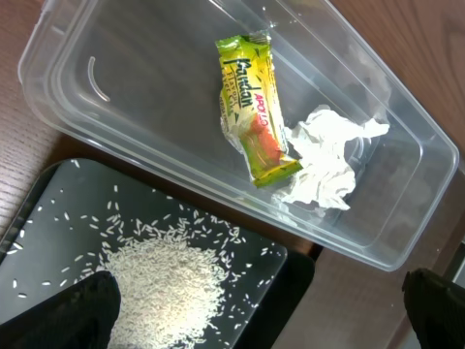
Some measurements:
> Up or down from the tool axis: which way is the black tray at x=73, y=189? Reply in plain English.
For pointing at the black tray at x=73, y=189, the required vertical shift in the tool frame is down.
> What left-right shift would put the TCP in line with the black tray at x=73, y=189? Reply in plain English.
Centering the tool tip on the black tray at x=73, y=189 calls for a sideways translation of 14.1 cm to the left.
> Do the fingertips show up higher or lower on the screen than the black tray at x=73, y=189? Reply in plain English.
In the frame, the fingertips appear lower than the black tray at x=73, y=189.
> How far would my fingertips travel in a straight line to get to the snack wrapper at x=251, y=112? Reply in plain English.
The snack wrapper at x=251, y=112 is located 18.8 cm from the end effector's fingertips.
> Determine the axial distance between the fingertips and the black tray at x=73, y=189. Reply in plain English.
Along the tool axis, the black tray at x=73, y=189 sits beyond the tool tip by 13.7 cm.
